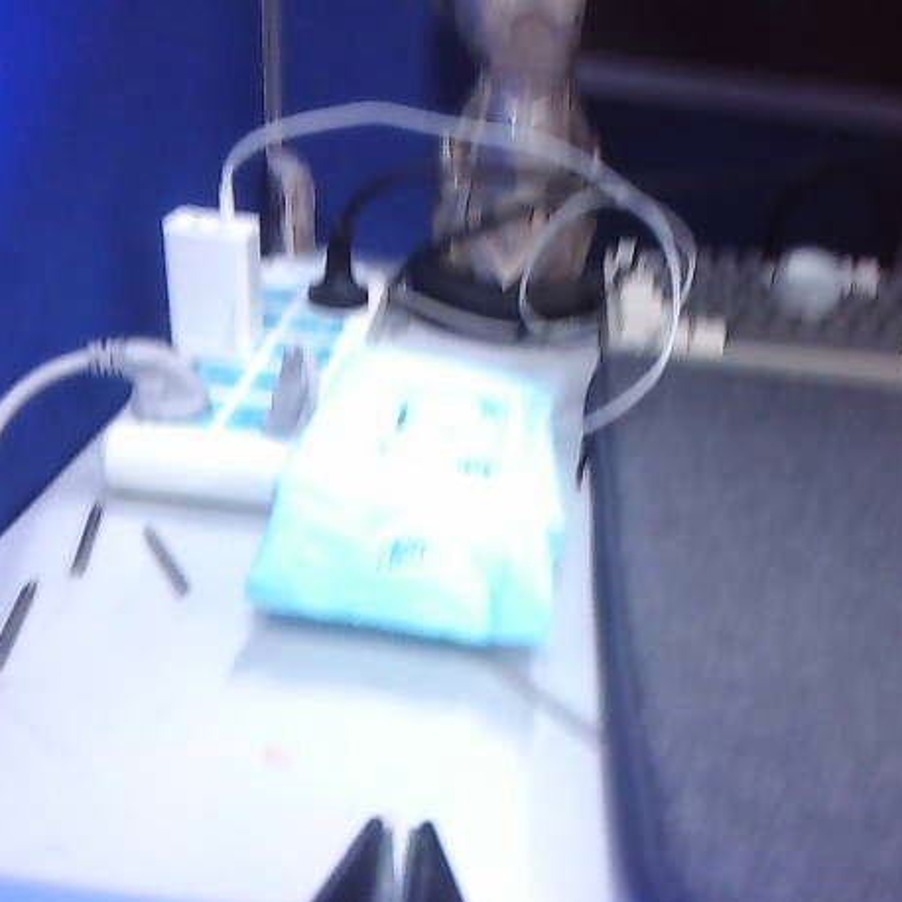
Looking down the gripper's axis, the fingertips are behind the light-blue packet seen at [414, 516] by 23 centimeters.
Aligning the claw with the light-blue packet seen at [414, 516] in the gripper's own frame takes 2 centimeters left and 10 centimeters down.
